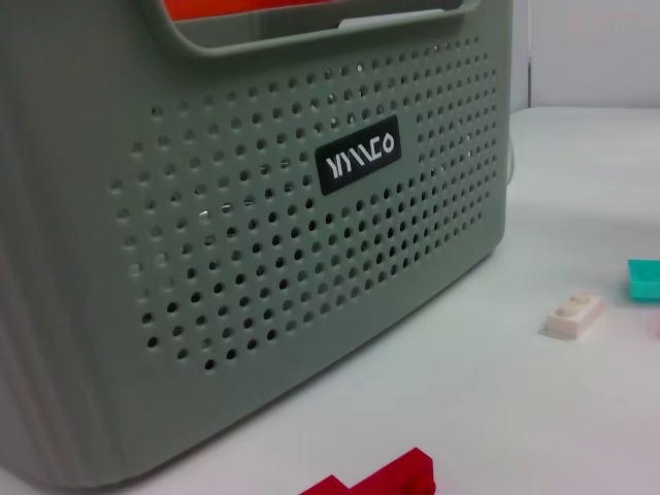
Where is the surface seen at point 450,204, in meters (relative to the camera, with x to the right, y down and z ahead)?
(0.071, -0.026, 0.353)

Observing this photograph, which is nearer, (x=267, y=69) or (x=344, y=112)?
(x=267, y=69)

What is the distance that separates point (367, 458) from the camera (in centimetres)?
25.3

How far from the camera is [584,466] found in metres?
0.235

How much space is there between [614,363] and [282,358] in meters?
0.153

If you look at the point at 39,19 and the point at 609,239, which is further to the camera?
the point at 609,239

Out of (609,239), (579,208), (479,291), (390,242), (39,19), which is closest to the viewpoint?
(39,19)

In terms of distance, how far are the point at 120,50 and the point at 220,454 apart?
0.540 feet

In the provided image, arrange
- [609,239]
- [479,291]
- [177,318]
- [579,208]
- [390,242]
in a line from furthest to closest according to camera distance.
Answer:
[579,208]
[609,239]
[479,291]
[390,242]
[177,318]

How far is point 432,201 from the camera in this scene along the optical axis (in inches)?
13.30

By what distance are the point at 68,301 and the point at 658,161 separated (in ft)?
1.797

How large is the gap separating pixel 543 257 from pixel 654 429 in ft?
0.584

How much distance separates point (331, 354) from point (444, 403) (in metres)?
0.058

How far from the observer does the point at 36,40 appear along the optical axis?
0.607ft

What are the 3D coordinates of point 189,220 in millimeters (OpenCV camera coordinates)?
(-50, -12, 234)

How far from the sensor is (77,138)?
200 millimetres

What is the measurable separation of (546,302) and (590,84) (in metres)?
0.590

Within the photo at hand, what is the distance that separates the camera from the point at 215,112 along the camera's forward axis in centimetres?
23.1

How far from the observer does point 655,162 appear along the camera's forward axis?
1.898 feet

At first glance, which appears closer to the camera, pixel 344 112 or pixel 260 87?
pixel 260 87

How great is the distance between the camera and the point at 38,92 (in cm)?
18.9

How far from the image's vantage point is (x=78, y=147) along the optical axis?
0.658 feet

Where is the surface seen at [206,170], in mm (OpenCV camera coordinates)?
(-43, -30, 234)
